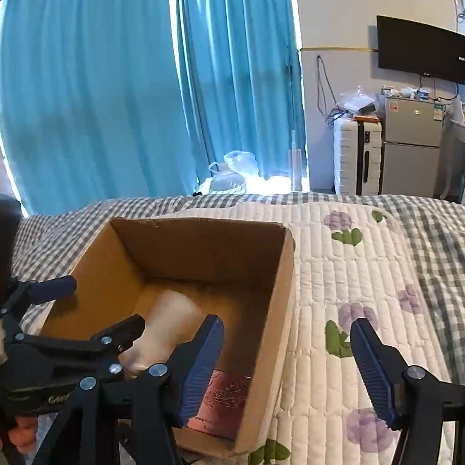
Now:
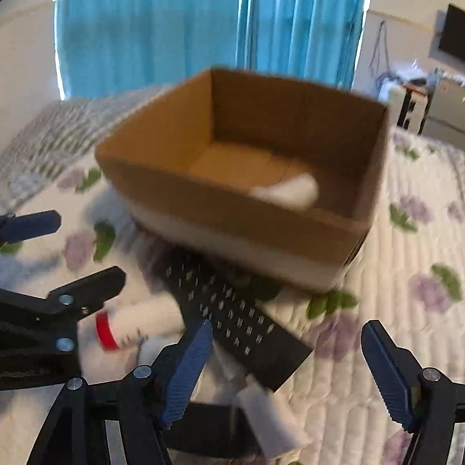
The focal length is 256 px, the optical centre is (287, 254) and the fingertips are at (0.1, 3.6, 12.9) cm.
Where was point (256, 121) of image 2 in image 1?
[173, 264]
